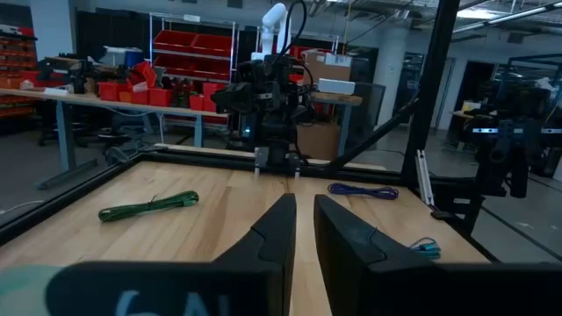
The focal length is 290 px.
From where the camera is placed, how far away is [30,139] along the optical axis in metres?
3.501

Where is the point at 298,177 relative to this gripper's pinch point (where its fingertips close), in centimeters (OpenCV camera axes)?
(3.0, 2.6, 65.4)

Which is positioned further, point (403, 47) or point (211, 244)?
point (403, 47)

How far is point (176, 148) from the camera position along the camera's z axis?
849mm

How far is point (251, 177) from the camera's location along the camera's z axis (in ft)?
2.393

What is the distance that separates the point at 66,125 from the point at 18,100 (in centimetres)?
181.0

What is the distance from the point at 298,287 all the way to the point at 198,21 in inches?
185.38

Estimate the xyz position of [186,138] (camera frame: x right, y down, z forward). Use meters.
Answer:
(-1.326, -0.312, 3.906)

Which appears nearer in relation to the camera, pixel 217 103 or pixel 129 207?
pixel 129 207

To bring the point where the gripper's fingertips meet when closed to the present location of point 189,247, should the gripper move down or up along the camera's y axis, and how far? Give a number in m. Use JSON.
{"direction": "down", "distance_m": 0.110}

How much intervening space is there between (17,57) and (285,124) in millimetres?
4613

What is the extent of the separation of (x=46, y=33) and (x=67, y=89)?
9.630 ft

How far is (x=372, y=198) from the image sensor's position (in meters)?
0.680

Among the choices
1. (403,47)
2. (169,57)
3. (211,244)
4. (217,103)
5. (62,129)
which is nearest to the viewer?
(211,244)

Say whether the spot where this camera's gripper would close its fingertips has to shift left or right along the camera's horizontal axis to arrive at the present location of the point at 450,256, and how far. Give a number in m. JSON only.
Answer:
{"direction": "right", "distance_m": 0.271}

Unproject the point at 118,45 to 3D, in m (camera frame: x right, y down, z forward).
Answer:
(-2.530, -1.785, 4.344)

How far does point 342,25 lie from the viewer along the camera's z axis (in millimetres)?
4844

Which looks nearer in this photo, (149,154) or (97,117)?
(149,154)

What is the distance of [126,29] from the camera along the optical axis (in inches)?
169.53

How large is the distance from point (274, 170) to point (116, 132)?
3.308 meters

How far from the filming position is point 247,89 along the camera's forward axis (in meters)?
0.581

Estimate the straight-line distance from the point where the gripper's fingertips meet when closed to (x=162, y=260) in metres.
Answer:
0.350

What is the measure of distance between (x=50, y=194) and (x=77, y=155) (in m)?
0.960

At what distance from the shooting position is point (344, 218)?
0.271ft

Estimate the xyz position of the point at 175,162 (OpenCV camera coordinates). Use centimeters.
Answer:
(-29.2, 0.5, 77.0)

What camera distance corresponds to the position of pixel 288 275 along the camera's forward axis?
0.072m

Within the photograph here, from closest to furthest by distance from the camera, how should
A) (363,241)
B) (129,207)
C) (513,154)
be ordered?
(363,241) → (129,207) → (513,154)
